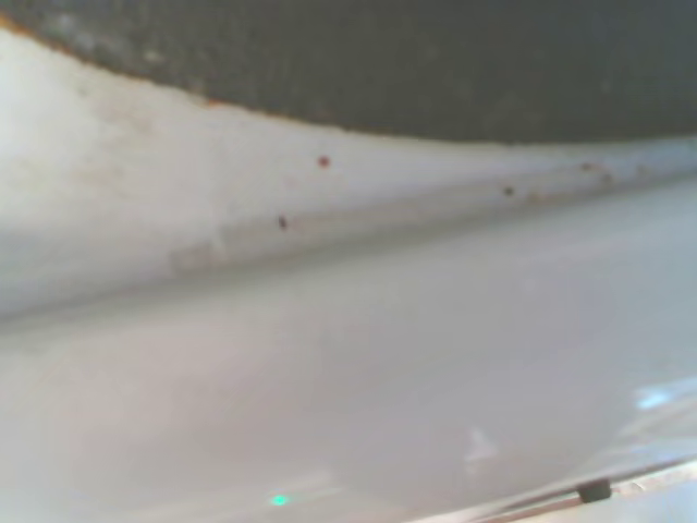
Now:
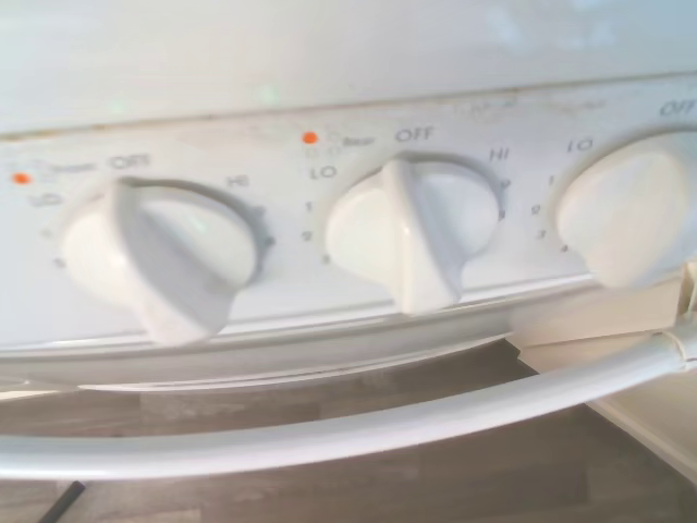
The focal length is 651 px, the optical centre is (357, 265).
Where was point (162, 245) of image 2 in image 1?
out of view
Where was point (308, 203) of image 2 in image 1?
out of view
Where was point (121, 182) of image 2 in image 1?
out of view
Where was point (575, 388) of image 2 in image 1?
out of view
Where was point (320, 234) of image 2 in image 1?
out of view
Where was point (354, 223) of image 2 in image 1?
out of view
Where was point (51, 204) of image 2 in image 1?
out of view
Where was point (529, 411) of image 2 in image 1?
out of view
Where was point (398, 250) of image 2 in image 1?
out of view
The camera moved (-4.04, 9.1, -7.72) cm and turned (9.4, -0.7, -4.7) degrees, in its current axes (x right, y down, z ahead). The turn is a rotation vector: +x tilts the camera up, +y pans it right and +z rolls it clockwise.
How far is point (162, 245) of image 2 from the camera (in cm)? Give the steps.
Same point in image 1: out of view, so can't triangulate
Depth ≈ 16.5 cm
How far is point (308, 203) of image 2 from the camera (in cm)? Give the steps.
Same point in image 1: out of view, so can't triangulate
Depth ≈ 17.9 cm
